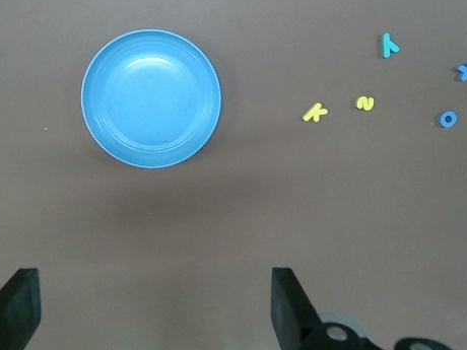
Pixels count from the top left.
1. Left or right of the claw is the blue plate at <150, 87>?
Left.
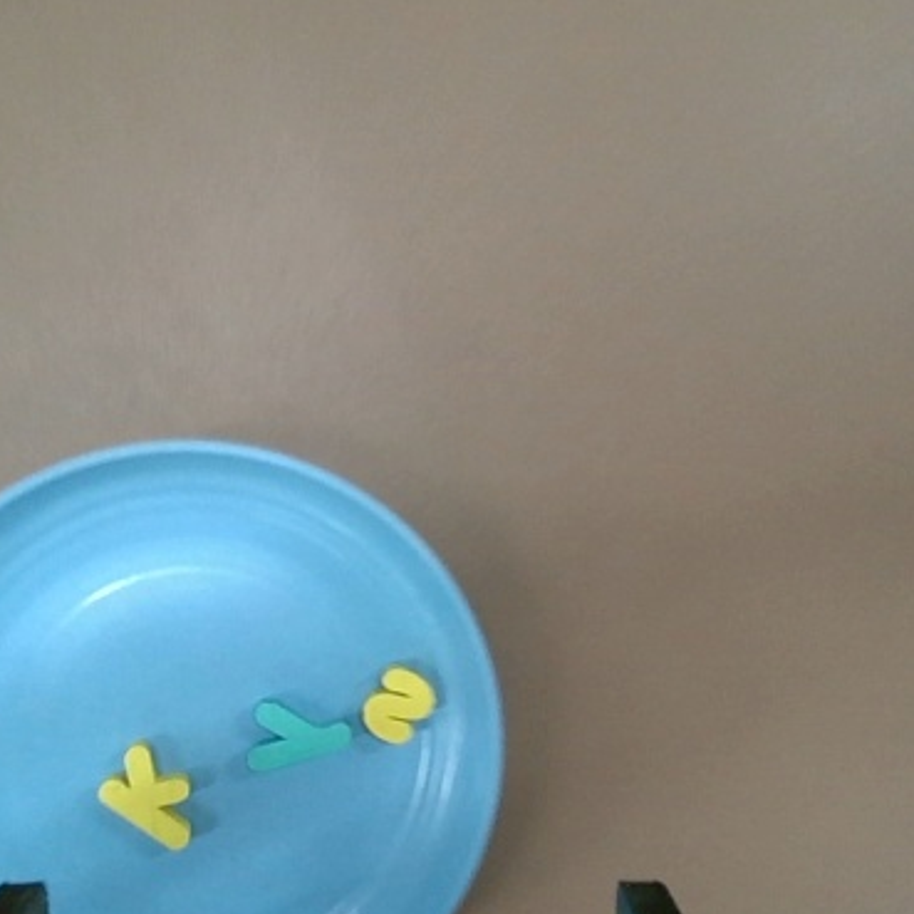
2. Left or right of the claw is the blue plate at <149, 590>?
Left.
